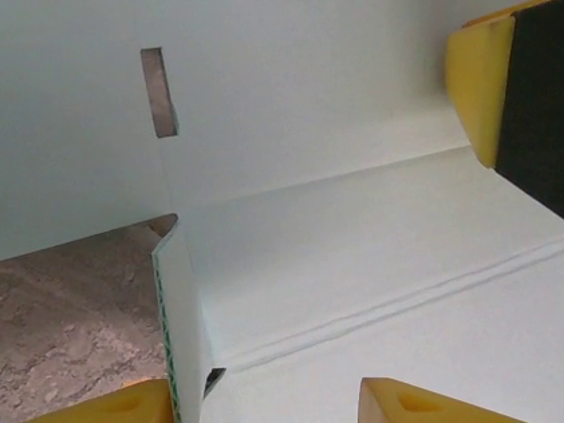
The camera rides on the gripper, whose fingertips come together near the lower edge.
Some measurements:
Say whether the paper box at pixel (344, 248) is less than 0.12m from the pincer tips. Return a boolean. True
